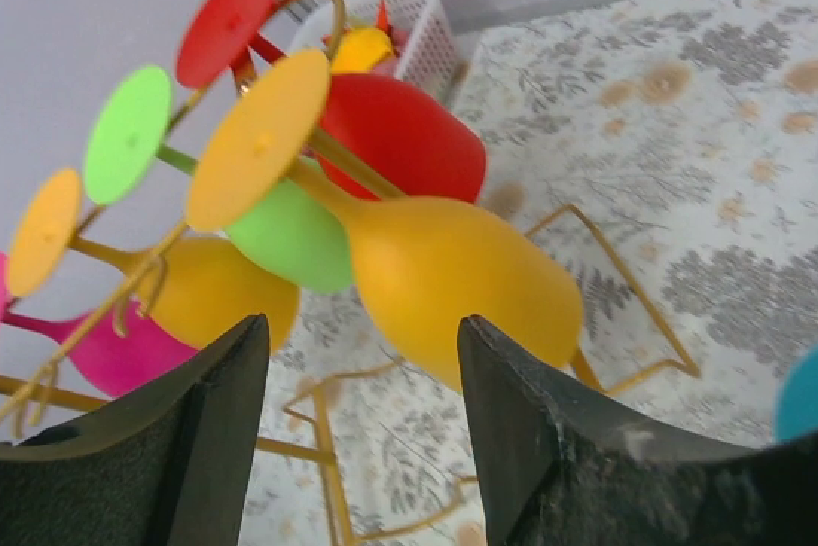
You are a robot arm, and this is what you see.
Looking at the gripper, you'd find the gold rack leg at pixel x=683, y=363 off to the right in this shot.
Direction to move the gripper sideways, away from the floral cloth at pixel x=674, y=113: left.
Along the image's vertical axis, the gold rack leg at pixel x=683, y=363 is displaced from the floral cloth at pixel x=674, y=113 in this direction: down.
